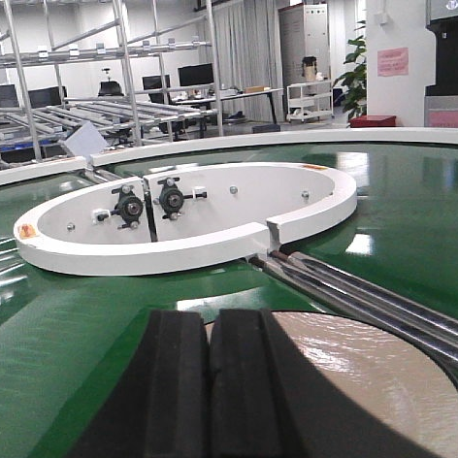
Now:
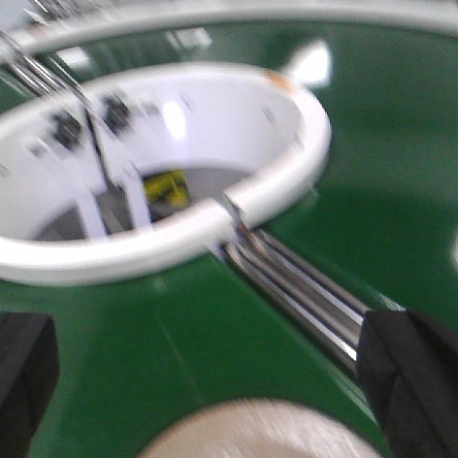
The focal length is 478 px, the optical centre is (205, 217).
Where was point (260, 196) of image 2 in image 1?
[296, 218]
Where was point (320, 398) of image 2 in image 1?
hidden
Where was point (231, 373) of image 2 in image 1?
hidden
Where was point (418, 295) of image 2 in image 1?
[443, 281]
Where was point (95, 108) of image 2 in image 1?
[155, 188]
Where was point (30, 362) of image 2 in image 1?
on the gripper
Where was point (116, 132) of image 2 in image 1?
[170, 211]
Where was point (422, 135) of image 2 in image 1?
[445, 197]
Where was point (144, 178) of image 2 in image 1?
hidden
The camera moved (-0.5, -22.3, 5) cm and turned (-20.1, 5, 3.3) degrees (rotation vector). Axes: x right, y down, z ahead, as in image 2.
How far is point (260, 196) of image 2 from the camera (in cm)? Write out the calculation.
Same point in image 1: (296, 218)
Lens distortion: small
Corrected for the turn = (296, 218) rotated by (20.1, -5, -3.3) degrees = (252, 40)
Parallax in y = 40 - 196 = -156 px
Pixels from centre = 40 - 217 = -177 px
Depth = (focal length * move down - pixels from centre * move ahead) / parallax = (478 * (-22.3) - (-177) * 5) / (-156) = (-10659.4 - (-885)) / (-156) = -9774.4 / (-156) = 62.7 cm
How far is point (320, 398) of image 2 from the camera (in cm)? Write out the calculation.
Same point in image 1: hidden, so can't triangulate
Depth by eye: about 44.1 cm
